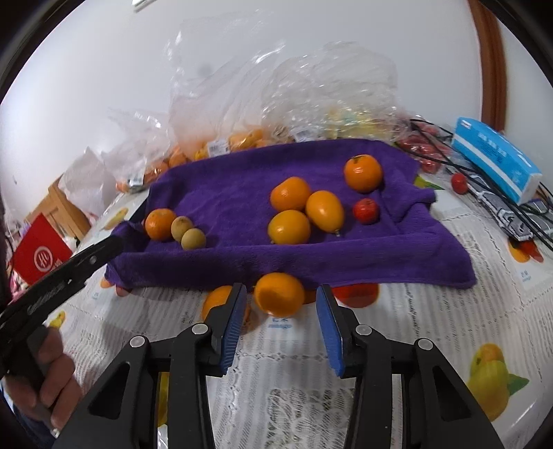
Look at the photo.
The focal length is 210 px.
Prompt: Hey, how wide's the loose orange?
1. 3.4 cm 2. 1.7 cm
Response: 1

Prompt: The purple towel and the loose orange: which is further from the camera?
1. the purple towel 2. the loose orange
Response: 1

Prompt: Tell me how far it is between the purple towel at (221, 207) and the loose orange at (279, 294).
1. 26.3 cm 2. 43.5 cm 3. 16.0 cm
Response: 3

